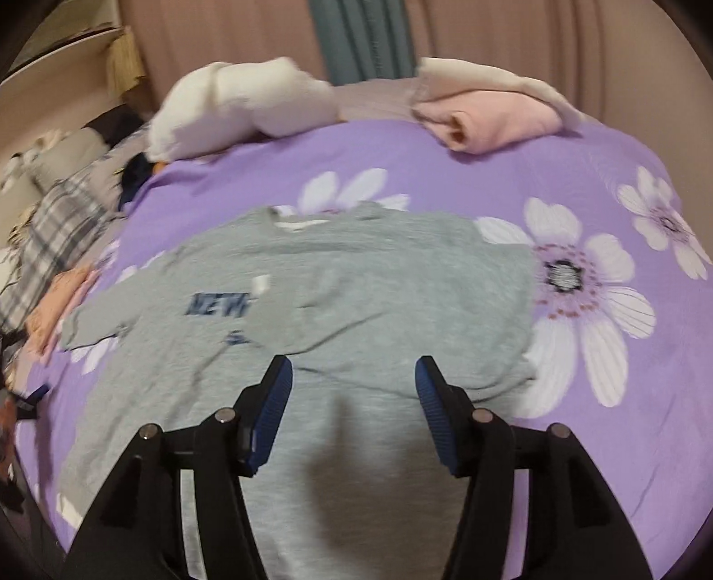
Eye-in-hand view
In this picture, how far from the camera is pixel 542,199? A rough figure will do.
29 centimeters
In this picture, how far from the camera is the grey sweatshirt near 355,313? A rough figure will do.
22 centimeters
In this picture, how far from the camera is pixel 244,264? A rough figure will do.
31 centimeters
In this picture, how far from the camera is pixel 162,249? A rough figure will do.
41 centimeters
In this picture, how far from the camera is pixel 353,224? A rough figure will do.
31 centimeters
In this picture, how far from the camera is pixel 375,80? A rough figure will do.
86 centimeters
